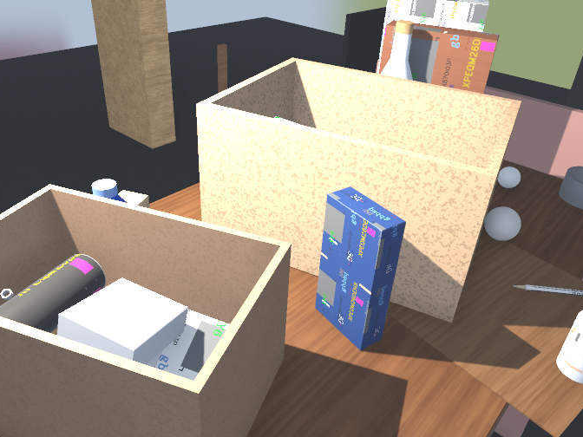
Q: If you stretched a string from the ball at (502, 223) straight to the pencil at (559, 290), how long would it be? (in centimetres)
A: Approximately 13.6 centimeters.
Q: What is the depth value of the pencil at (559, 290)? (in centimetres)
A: Approximately 73.6 centimeters.
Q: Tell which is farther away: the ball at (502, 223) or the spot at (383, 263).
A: The ball at (502, 223).
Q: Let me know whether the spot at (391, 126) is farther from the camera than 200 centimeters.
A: Nope.
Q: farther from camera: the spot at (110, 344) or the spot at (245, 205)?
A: The spot at (245, 205).
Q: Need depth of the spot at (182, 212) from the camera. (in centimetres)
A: Approximately 87.4 centimeters.
